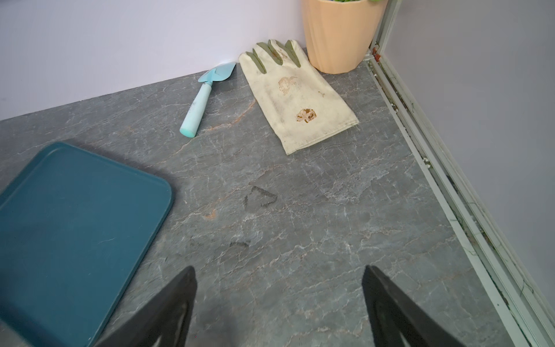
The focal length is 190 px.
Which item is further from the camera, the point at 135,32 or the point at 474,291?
the point at 135,32

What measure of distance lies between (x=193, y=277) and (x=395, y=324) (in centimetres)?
9.2

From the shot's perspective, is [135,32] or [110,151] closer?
[135,32]

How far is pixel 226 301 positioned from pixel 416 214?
26.0 cm

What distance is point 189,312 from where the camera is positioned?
93 mm

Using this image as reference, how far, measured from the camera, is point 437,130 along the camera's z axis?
29.4cm

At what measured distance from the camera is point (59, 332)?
240 mm

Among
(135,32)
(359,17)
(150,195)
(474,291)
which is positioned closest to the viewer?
(474,291)

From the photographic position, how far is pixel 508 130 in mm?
220

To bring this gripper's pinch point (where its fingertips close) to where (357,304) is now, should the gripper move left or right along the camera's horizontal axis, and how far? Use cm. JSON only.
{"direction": "right", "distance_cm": 8.7}

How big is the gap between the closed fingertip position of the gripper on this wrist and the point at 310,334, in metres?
0.169

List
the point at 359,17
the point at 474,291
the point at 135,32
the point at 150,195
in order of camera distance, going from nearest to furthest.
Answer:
the point at 474,291 < the point at 359,17 < the point at 150,195 < the point at 135,32

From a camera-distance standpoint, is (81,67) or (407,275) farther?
(81,67)

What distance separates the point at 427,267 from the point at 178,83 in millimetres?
515

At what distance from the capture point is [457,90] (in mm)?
266

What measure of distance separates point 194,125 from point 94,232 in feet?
0.689

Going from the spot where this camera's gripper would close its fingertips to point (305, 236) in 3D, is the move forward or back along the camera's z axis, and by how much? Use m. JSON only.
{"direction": "forward", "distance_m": 0.160}

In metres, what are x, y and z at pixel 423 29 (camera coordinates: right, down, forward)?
(0.221, -0.198, 0.297)

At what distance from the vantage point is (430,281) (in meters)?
0.220

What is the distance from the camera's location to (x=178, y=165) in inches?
12.93

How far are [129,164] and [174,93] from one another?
0.527 feet

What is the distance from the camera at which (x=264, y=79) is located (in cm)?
37.3

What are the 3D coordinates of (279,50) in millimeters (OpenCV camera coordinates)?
(1, -218, 385)

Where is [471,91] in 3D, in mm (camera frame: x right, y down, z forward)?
(250, -93, 252)

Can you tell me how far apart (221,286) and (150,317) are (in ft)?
0.646

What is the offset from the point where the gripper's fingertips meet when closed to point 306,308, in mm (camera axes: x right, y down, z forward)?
(31, 98, 127)

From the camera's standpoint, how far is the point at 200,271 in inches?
9.92
